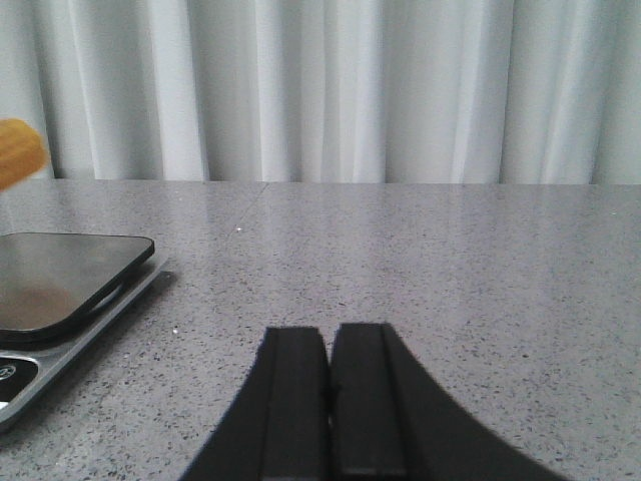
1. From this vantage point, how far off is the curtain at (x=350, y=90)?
It's roughly 69.6 cm from the lens.
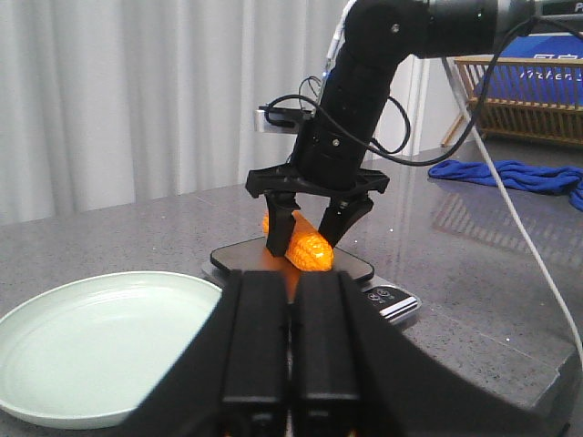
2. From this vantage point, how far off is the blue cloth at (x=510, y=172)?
It's roughly 93.3 cm from the lens.
